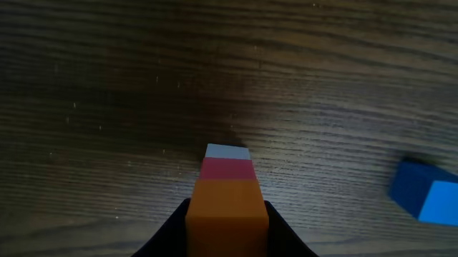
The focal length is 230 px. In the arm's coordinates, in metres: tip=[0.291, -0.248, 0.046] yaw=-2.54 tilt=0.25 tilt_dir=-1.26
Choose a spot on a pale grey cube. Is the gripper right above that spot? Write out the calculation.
Pale grey cube: at (229, 151)
Going straight down, the gripper lands at: (224, 214)
Gap right in the picture ~ 0.003 m
Gap up in the picture ~ 0.013 m
Picture right, in the arm's axes = (cos(yaw), sin(yaw)) = (cos(-2.54), sin(-2.54)) = (-0.824, -0.566)
Picture up, in the arm's axes = (-sin(yaw), cos(yaw)) = (0.566, -0.824)
Move = gap right * picture right + gap up * picture up = 0.003 * (-0.824, -0.566) + 0.013 * (0.566, -0.824) = (0.005, -0.012) m
New position = tip + move = (0.291, -0.248) + (0.005, -0.012) = (0.296, -0.260) m
Length of the move = sqrt(0.005**2 + (-0.012)**2) = 0.013 m
Lined up (within 0.02 m)? 0.013 < 0.02, so yes
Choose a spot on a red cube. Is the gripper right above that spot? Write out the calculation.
Red cube: at (228, 169)
Going straight down, the gripper lands at: (224, 214)
Gap right in the picture ~ 0.002 m
Gap up in the picture ~ 0.015 m
Picture right, in the arm's axes = (cos(yaw), sin(yaw)) = (cos(-2.54), sin(-2.54)) = (-0.824, -0.566)
Picture up, in the arm's axes = (-sin(yaw), cos(yaw)) = (0.566, -0.824)
Move = gap right * picture right + gap up * picture up = 0.002 * (-0.824, -0.566) + 0.015 * (0.566, -0.824) = (0.007, -0.013) m
New position = tip + move = (0.291, -0.248) + (0.007, -0.013) = (0.298, -0.261) m
Length of the move = sqrt(0.007**2 + (-0.013)**2) = 0.015 m
Lined up (within 0.02 m)? 0.015 < 0.02, so yes
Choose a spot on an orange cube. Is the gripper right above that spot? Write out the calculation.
Orange cube: at (227, 207)
Going straight down, the gripper lands at: (224, 214)
Gap right in the picture ~ 0.000 m
Gap up in the picture ~ 0.014 m
Picture right, in the arm's axes = (cos(yaw), sin(yaw)) = (cos(-2.54), sin(-2.54)) = (-0.824, -0.566)
Picture up, in the arm's axes = (-sin(yaw), cos(yaw)) = (0.566, -0.824)
Move = gap right * picture right + gap up * picture up = 0.000 * (-0.824, -0.566) + 0.014 * (0.566, -0.824) = (0.008, -0.012) m
New position = tip + move = (0.291, -0.248) + (0.008, -0.012) = (0.299, -0.260) m
Length of the move = sqrt(0.008**2 + (-0.012)**2) = 0.014 m
Lined up (within 0.02 m)? 0.014 < 0.02, so yes
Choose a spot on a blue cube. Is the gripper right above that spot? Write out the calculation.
Blue cube: at (426, 200)
Going straight down, the gripper lands at: (224, 214)
Gap right in the picture ~ 0.113 m
Gap up in the picture ~ -0.011 m, after correcting for the viewing angle (in raw pixels, the point is above the landing spot)
Picture right, in the arm's axes = (cos(yaw), sin(yaw)) = (cos(-2.54), sin(-2.54)) = (-0.824, -0.566)
Picture up, in the arm's axes = (-sin(yaw), cos(yaw)) = (0.566, -0.824)
Move = gap right * picture right + gap up * picture up = 0.113 * (-0.824, -0.566) + (-0.011) * (0.566, -0.824) = (-0.099, -0.055) m
New position = tip + move = (0.291, -0.248) + (-0.099, -0.055) = (0.192, -0.303) m
Length of the move = sqrt((-0.099)**2 + (-0.055)**2) = 0.113 m
Lined up (within 0.02 m)? 0.113 >= 0.02, so no
